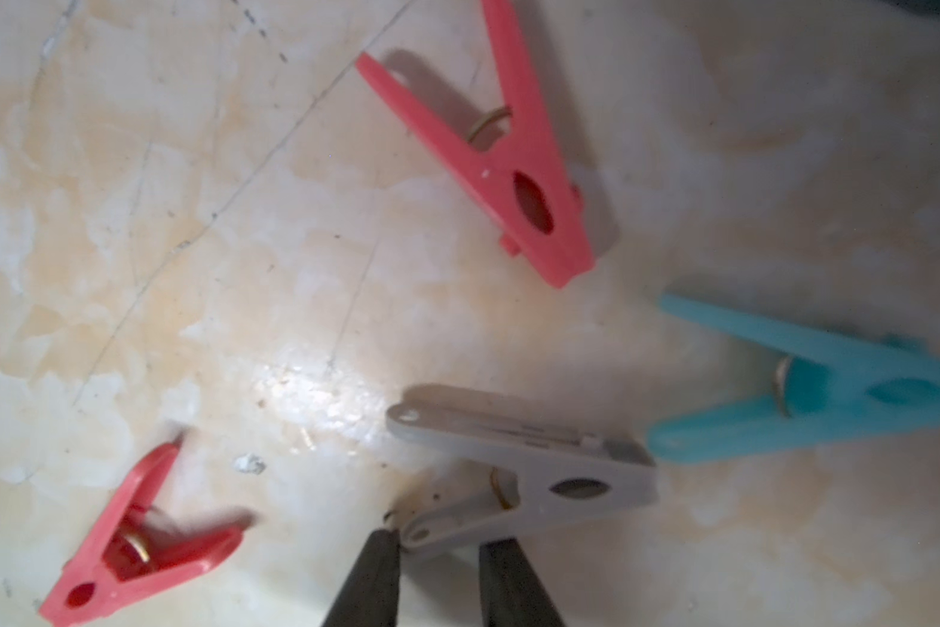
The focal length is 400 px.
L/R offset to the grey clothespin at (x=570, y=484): 28 millimeters to the right.
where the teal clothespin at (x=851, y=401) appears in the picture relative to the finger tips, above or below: Above.
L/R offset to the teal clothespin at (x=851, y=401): 75 millimeters to the right.
